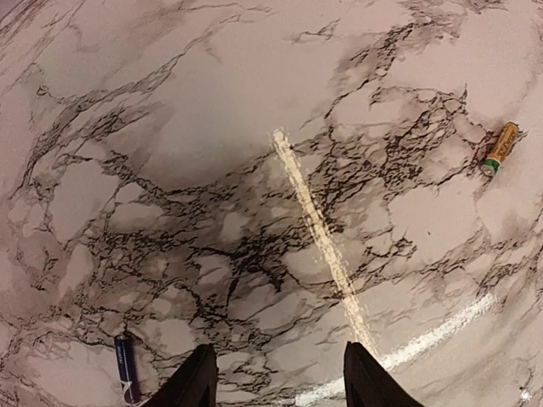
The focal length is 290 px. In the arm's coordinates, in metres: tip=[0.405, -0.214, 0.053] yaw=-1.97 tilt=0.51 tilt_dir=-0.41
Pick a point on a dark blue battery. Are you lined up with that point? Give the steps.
Dark blue battery: at (123, 341)
Going straight down, the gripper lands at: (279, 323)
Offset right in the picture ~ -0.086 m
Offset up in the picture ~ -0.014 m
Picture right, in the arm's axes = (cos(yaw), sin(yaw)) = (cos(-1.97), sin(-1.97)) = (-0.389, -0.921)
Picture up, in the arm's axes = (-sin(yaw), cos(yaw)) = (0.921, -0.389)
Move = offset right * picture right + offset up * picture up = -0.086 * (-0.389, -0.921) + (-0.014) * (0.921, -0.389) = (0.021, 0.085) m
New position = tip + move = (0.405, -0.214) + (0.021, 0.085) = (0.426, -0.129) m
Length of the move = sqrt(0.021**2 + 0.085**2) = 0.088 m
Lined up (within 0.02 m)? 0.088 >= 0.02, so no
